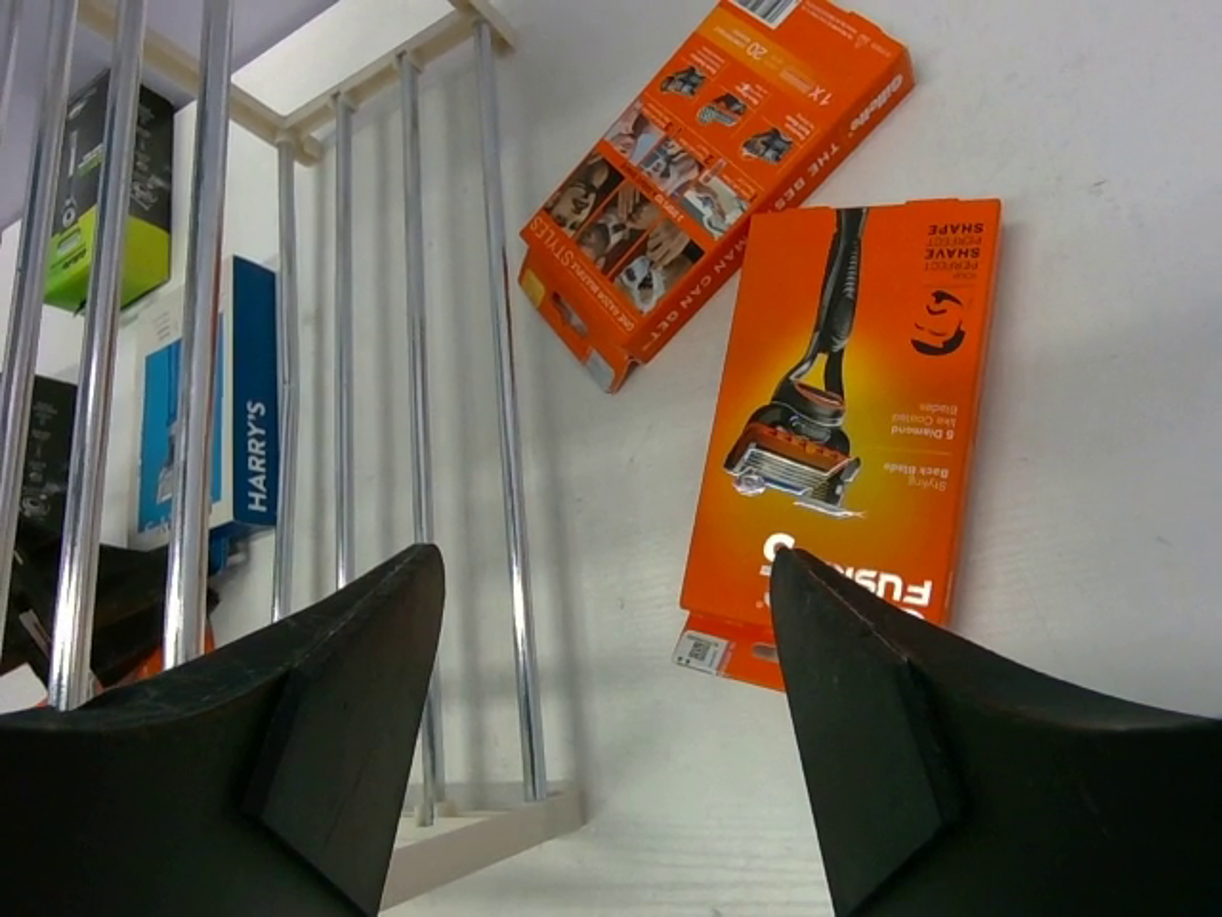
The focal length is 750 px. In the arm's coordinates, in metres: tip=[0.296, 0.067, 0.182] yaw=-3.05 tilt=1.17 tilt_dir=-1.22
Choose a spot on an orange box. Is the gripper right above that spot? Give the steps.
Orange box: at (778, 85)
Going straight down, the gripper lands at: (831, 589)
Error right in the image ≈ -0.002 m
Error up in the image ≈ 0.219 m
Image right, in the arm's axes = (cos(yaw), sin(yaw)) = (cos(-3.05), sin(-3.05)) = (-0.996, -0.091)
Image up, in the arm's axes = (-sin(yaw), cos(yaw)) = (0.091, -0.996)
Move = error right * image right + error up * image up = -0.002 * (-0.996, -0.091) + 0.219 * (0.091, -0.996) = (0.022, -0.218) m
Goal = tip + move = (0.296, 0.067) + (0.022, -0.218) = (0.318, -0.151) m
Distance to move = sqrt(0.022^2 + (-0.218)^2) = 0.219 m
Lined up (within 0.02 m)? 0.219 >= 0.02, so no
